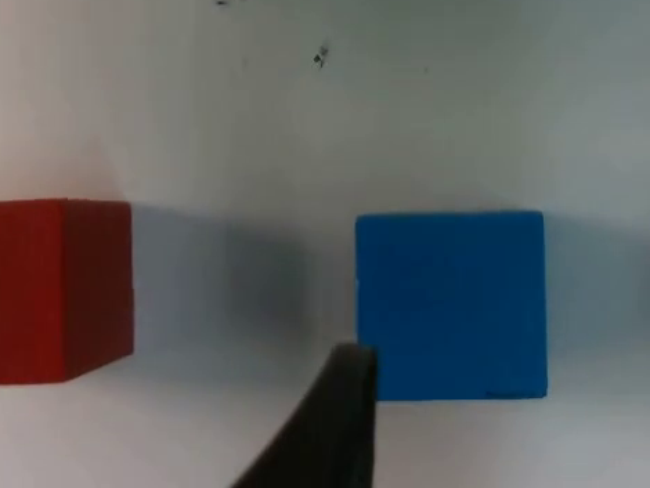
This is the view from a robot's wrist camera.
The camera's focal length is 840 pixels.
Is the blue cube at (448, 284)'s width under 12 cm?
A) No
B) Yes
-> B
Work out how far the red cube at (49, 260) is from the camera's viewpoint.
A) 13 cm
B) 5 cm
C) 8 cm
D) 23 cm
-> D
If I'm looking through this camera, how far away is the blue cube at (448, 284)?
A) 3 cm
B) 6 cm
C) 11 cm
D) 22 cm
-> D
